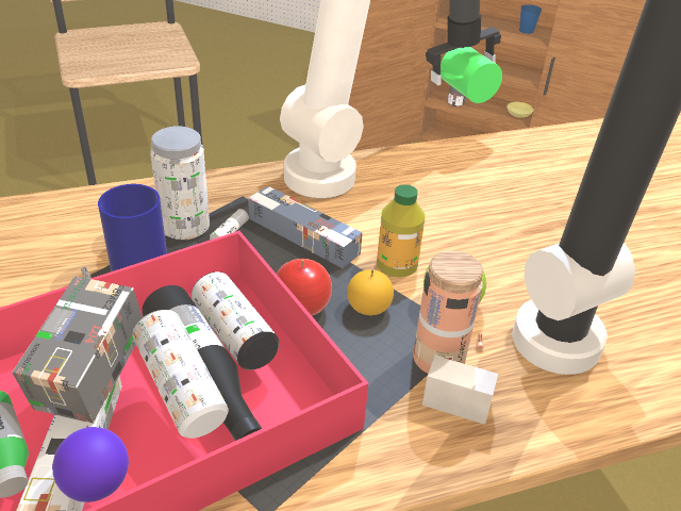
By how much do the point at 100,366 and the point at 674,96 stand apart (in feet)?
1.982

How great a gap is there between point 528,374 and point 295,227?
378mm

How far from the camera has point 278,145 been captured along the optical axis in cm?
292.6

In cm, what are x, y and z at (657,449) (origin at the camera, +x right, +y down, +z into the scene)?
(36.0, 22.1, 82.7)

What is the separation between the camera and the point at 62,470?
64.3 cm

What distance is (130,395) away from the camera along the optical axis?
2.690ft

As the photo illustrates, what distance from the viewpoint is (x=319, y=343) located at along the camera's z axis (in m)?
0.824

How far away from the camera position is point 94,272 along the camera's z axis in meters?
0.985

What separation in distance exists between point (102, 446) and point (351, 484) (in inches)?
9.93

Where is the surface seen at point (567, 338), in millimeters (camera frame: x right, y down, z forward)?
(271, 98, 869)

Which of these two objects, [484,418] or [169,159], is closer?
[484,418]

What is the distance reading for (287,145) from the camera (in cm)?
292.9

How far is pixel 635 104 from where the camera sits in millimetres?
673

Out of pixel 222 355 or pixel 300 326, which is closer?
pixel 222 355

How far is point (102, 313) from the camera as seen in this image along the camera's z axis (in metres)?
0.747

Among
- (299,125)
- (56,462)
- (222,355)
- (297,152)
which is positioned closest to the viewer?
(56,462)

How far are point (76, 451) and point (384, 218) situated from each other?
487 millimetres
